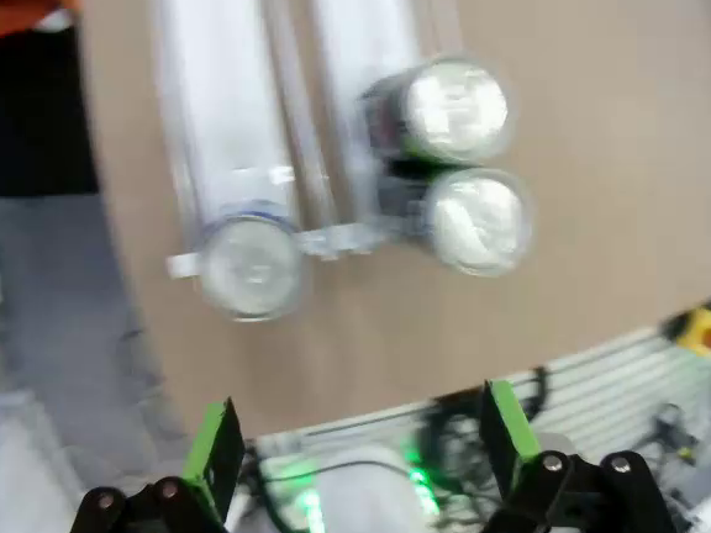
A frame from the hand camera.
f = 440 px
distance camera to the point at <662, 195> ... 0.414 m
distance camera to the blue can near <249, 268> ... 0.203 m
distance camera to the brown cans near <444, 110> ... 0.201 m
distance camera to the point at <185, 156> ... 0.313 m
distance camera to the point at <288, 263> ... 0.206 m
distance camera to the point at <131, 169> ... 0.307 m
